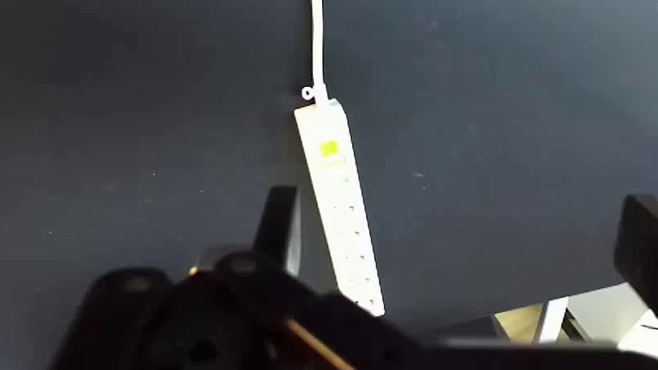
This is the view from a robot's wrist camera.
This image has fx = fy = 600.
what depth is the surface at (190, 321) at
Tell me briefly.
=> I'd say 113 mm.
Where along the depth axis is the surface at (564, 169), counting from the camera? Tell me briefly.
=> The camera is 809 mm from the surface at (564, 169).
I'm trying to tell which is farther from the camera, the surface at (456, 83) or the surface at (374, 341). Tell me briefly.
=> I'd go with the surface at (456, 83).
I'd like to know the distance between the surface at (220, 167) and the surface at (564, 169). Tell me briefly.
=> Best guess: 466 mm.
